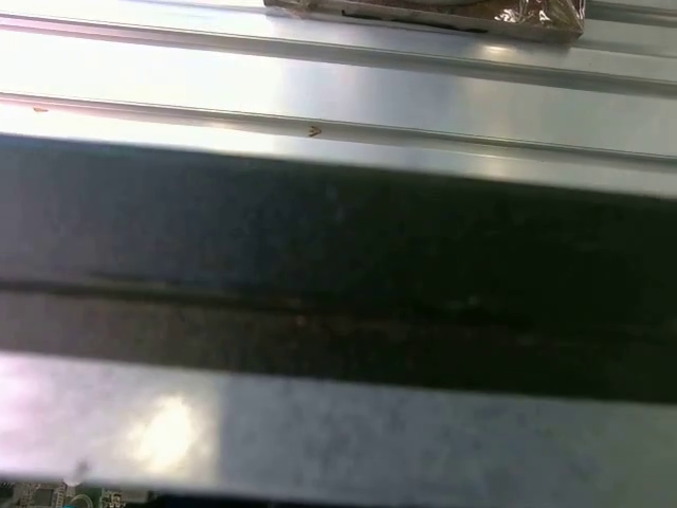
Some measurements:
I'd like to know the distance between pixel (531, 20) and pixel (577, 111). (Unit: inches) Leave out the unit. 2.0
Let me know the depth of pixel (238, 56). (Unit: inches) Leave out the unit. 8.2
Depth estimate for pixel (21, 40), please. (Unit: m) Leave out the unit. 0.204
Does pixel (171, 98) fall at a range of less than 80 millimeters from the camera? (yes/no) no
